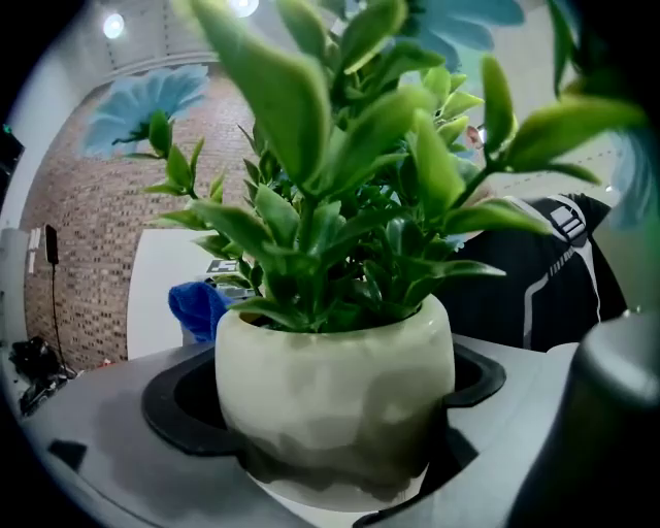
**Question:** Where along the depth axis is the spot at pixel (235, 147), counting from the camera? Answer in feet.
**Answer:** 4.6 ft.

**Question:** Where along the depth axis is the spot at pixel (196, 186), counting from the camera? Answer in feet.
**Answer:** 3.9 ft.

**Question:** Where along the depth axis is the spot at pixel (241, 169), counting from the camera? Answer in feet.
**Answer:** 4.6 ft.

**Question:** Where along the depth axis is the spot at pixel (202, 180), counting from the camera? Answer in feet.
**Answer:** 4.0 ft.

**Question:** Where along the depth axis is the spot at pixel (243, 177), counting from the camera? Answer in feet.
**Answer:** 4.6 ft.

